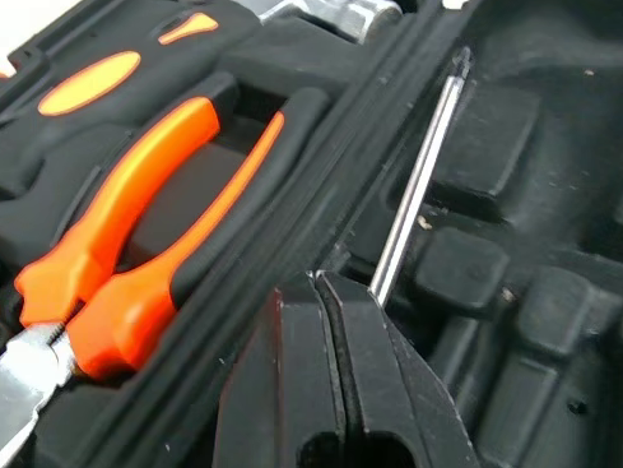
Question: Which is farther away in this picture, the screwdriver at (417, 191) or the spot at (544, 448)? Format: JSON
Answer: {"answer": "screwdriver at (417, 191)"}

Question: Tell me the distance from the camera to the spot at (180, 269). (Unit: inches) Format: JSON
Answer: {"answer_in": 4.5}

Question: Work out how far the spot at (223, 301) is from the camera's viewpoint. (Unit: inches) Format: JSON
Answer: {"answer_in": 4.3}

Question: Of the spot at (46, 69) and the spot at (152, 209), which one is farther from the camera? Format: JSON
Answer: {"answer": "spot at (46, 69)"}

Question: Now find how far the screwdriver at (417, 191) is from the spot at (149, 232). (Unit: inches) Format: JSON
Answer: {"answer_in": 2.8}

